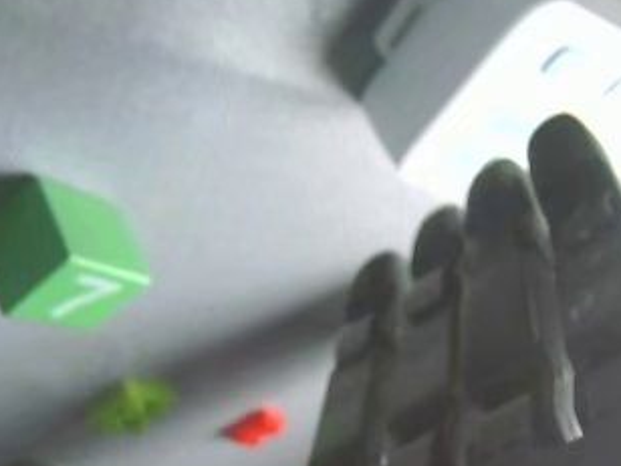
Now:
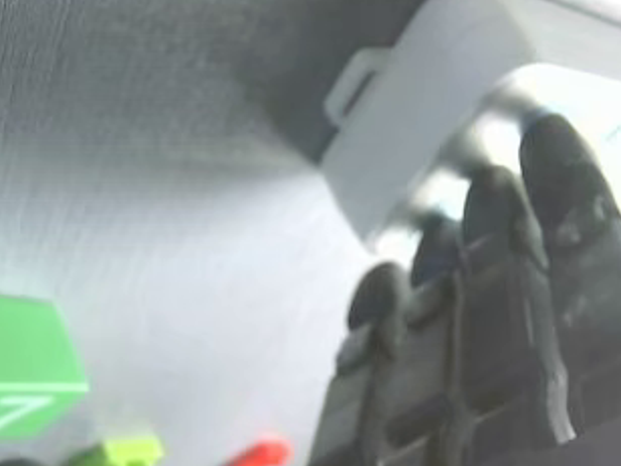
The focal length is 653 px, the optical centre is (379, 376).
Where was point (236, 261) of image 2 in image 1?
[275, 190]
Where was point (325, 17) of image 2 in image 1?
out of view
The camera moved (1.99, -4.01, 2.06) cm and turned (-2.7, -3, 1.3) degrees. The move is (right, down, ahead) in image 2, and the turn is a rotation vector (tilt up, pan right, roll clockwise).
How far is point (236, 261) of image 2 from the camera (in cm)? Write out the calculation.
Same point in image 1: (275, 190)
Lens distortion: small
With the camera's turn undone = (275, 190) rotated by (2.7, 3, -1.3) degrees = (304, 160)
Disparity in y = 160 - 261 = -101 px
Pixels from centre = 160 - 376 = -216 px
Depth = (focal length * move down - pixels from centre * move ahead) / disparity = (653 * (-4.01) - (-216) * 2.06) / (-101) = (-2618.53 - (-444.96)) / (-101) = -2173.57 / (-101) = 21.5 cm
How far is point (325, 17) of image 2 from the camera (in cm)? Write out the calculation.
Same point in image 1: out of view, so can't triangulate
Depth by eye ~ 14.4 cm
